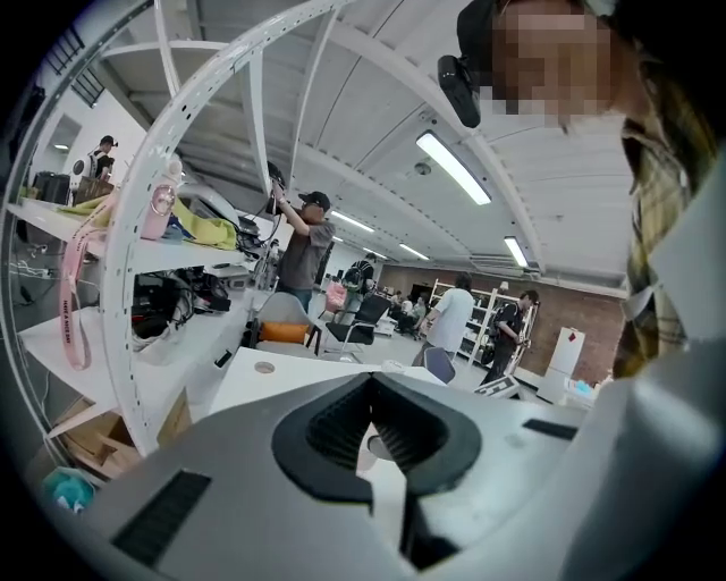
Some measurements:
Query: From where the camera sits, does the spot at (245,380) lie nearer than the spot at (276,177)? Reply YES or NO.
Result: YES
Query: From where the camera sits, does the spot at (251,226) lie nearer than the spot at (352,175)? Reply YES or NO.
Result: YES
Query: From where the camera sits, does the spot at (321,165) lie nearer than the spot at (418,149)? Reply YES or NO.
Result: NO
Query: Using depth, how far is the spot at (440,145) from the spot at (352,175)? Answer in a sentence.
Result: The vector from the spot at (440,145) to the spot at (352,175) has a length of 1.80 metres.
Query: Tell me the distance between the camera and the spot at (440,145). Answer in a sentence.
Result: The image puts the spot at (440,145) at a depth of 1.25 metres.
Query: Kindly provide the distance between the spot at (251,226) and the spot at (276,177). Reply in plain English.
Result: Straight-line distance, the spot at (251,226) to the spot at (276,177): 0.54 metres.
